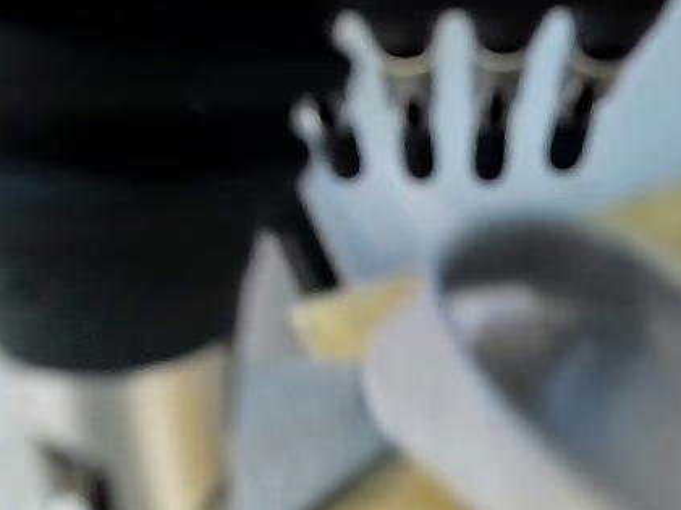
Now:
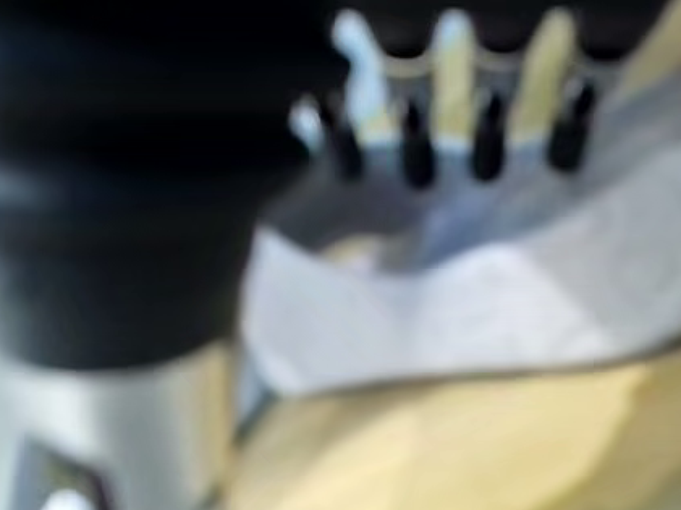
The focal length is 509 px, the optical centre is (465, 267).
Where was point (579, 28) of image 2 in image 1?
on the gripper
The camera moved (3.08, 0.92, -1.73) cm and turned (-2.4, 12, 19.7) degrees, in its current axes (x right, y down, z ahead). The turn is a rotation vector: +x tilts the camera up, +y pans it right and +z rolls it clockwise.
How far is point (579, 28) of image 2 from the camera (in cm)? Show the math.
Match in image 1: it moves with the camera, so can't triangulate
Estimated depth ≈ 8.3 cm
